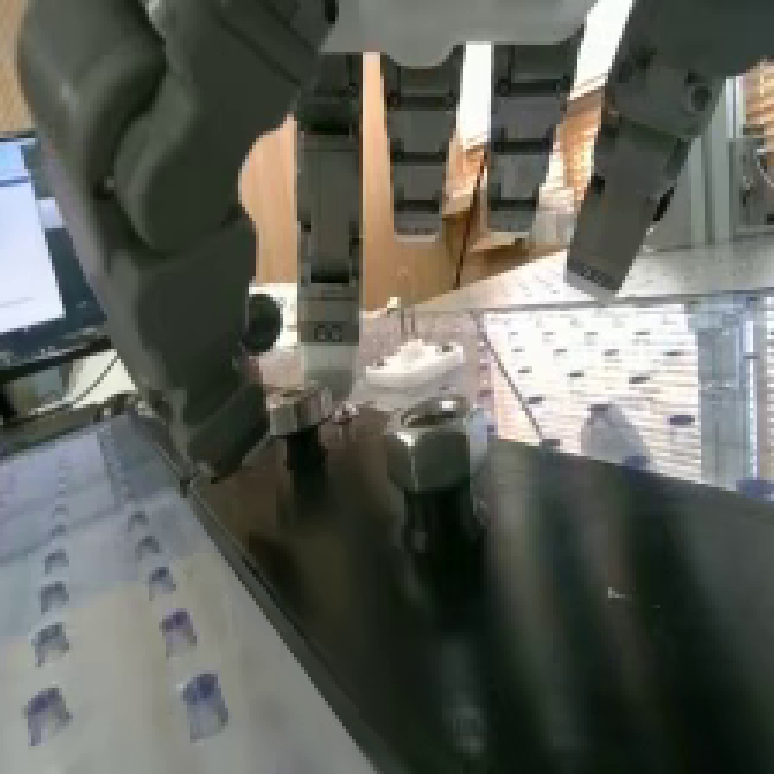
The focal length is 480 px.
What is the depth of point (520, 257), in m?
2.926
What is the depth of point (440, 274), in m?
3.327
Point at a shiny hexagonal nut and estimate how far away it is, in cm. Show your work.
Pixel: (440, 444)
Edges: (385, 445), (485, 445)
Size in pixels = 485 - 385 = 100 px
Physical size ≈ 1.9 cm
Distance = focal length × physical size / size in pixels = 480 × 1.9 / 100 = 9.1 cm
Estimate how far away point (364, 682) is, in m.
0.068
